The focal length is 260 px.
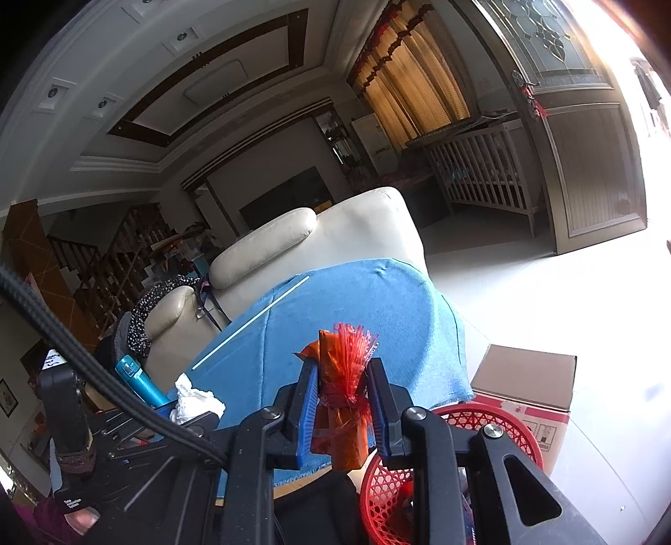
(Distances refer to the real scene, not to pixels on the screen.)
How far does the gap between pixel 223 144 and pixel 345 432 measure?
17.203ft

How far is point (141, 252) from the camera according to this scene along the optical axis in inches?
125.10

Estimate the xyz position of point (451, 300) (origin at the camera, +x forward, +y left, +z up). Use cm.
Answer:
(143.5, -66.5, -3.0)

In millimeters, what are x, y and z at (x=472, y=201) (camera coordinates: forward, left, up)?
(2028, -1212, 860)

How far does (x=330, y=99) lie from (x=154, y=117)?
3184mm

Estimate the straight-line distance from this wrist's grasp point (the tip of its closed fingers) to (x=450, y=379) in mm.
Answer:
333

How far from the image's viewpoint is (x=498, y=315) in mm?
1125

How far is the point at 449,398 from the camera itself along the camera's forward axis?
37.9 cm

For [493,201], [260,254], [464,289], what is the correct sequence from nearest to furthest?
1. [260,254]
2. [464,289]
3. [493,201]

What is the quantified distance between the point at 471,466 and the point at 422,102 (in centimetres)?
362.0

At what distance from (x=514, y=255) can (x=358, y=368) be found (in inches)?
69.44

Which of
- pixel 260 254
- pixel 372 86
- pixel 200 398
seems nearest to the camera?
pixel 200 398

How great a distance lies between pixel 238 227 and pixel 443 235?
3808mm

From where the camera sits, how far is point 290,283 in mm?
1023

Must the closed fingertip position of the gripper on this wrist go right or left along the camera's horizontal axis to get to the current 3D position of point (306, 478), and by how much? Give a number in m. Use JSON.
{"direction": "left", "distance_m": 0.046}

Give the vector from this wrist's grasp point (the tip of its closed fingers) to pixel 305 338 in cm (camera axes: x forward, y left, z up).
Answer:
(48.2, 8.5, -6.7)

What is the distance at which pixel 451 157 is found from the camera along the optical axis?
6.301ft

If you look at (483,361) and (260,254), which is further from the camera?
(260,254)

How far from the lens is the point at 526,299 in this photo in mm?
1088

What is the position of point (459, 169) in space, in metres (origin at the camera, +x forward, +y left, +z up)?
(1.921, -1.067, 1.124)

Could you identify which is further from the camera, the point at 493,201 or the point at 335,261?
the point at 493,201

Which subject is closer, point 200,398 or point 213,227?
point 200,398

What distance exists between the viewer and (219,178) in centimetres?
417.8

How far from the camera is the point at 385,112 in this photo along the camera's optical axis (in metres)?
3.470

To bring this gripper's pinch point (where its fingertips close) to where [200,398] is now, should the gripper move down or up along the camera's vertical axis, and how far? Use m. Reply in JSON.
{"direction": "down", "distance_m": 0.053}

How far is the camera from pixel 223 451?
62mm

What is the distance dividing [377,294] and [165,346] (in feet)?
3.652
